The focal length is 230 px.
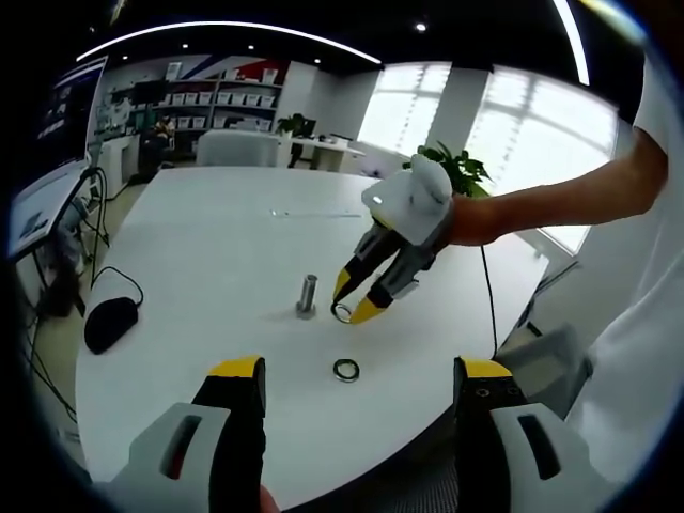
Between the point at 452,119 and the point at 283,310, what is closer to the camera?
the point at 283,310

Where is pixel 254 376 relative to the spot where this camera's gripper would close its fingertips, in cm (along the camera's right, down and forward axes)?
(-4.7, -0.8, -3.2)

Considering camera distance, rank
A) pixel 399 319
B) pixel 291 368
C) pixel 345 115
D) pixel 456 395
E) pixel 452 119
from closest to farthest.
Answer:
pixel 456 395 < pixel 291 368 < pixel 399 319 < pixel 452 119 < pixel 345 115

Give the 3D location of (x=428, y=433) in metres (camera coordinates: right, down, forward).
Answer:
(0.094, 0.219, 0.218)

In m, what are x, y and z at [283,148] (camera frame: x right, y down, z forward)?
(-0.840, -1.347, 2.349)

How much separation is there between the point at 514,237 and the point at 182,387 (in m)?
2.050

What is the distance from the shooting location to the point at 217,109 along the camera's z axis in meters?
2.877

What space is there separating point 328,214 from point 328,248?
216 millimetres

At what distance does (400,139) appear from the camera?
3.258 meters

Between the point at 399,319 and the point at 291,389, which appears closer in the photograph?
the point at 291,389

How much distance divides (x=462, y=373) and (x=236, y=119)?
472.7cm

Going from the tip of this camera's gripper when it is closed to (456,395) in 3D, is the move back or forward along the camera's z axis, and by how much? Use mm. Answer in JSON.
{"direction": "back", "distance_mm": 32}

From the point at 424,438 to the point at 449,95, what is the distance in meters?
3.559

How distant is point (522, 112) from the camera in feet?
5.528

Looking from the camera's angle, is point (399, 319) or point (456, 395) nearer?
point (456, 395)

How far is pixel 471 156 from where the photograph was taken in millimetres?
2373

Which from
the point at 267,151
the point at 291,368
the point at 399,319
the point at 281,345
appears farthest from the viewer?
the point at 267,151

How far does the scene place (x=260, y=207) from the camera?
60.2 cm

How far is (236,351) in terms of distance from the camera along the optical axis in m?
0.244

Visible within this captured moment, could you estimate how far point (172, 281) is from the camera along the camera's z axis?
0.288m

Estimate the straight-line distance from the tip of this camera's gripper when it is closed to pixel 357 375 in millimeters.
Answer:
179

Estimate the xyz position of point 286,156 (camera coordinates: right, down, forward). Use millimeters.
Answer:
(-817, -1269, 2438)

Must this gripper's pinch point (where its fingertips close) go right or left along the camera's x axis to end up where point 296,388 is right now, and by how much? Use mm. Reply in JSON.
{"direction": "left", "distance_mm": 72}

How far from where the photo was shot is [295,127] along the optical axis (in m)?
2.663

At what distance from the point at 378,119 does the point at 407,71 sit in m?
1.114

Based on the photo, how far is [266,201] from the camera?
65.3 centimetres

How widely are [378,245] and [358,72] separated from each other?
210.33 inches
